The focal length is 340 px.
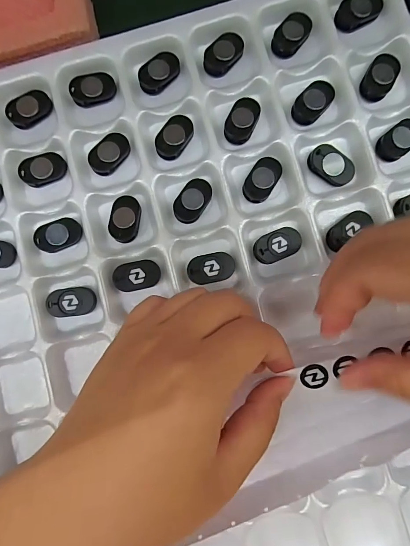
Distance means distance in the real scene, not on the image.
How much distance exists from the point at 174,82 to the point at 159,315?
0.16 metres

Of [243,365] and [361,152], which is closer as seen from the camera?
[243,365]

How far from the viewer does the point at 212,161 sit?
0.683 feet

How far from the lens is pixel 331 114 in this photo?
0.22 meters

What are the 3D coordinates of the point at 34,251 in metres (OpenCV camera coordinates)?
(-0.109, -0.014, 0.218)

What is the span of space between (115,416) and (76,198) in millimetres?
137

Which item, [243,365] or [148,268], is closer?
[243,365]

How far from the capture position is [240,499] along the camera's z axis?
0.559 ft

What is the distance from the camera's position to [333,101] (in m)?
0.21

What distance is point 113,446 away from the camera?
126mm

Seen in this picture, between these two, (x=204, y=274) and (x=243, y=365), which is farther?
(x=204, y=274)

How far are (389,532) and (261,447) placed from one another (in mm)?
116

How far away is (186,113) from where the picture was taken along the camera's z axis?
8.53 inches

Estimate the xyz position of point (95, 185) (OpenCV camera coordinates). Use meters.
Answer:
(-0.071, -0.057, 0.222)

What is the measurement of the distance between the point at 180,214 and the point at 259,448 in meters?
0.14

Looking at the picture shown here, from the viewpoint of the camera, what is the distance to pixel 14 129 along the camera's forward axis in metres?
0.23

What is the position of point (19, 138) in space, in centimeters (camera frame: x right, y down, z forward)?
(-12.2, -8.9, 22.4)

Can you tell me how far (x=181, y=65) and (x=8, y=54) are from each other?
116 millimetres

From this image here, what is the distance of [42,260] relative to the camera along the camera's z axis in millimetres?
220

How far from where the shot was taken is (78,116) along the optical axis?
0.732 feet
